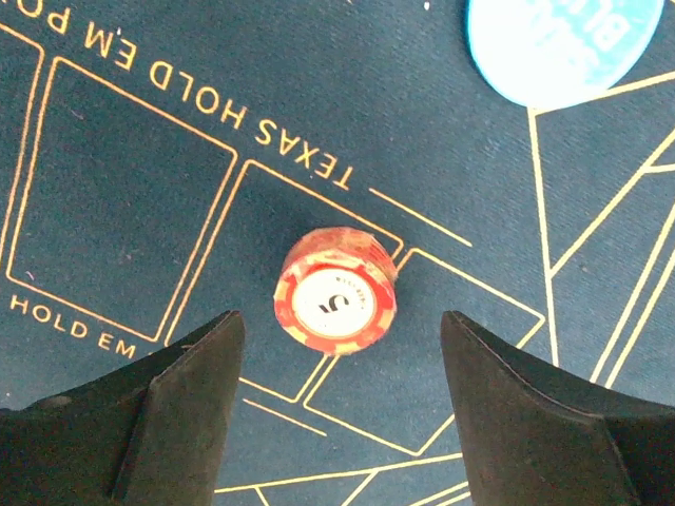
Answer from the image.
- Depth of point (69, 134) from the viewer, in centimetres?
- About 14.8 centimetres from the camera.
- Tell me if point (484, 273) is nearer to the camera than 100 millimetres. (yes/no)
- No
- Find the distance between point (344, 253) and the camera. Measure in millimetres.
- Maybe 143 millimetres.
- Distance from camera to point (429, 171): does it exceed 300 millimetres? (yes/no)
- No
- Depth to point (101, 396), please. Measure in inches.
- Depth: 3.0 inches.
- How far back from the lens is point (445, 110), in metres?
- Roughly 0.136 metres from the viewpoint.
